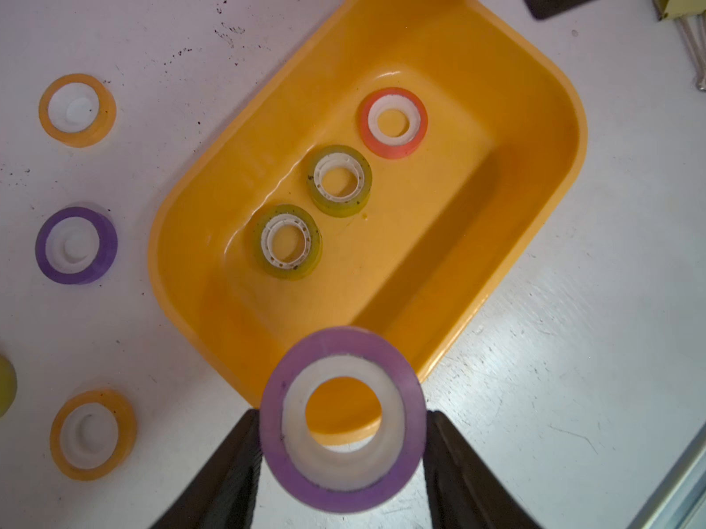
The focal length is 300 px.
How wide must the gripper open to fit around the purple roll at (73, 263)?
Looks like 2.3 in.
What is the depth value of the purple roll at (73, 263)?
It's roughly 8.6 in from the lens.
